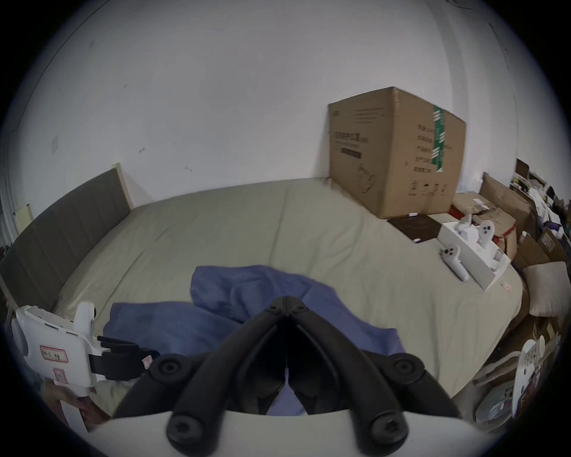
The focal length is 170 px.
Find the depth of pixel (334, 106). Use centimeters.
I'd estimate 79.1 centimeters.
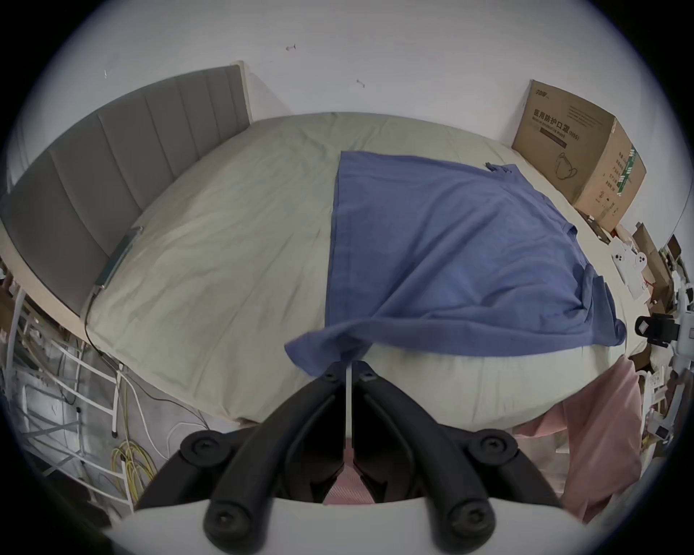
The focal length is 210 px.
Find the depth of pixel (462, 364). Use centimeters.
I'd estimate 17.8 centimeters.
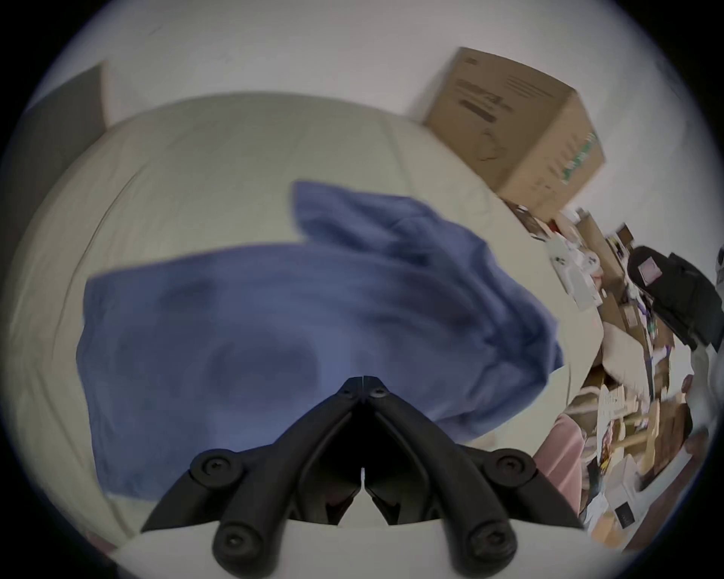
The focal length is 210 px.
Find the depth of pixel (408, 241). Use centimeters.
I'd estimate 25.3 centimeters.
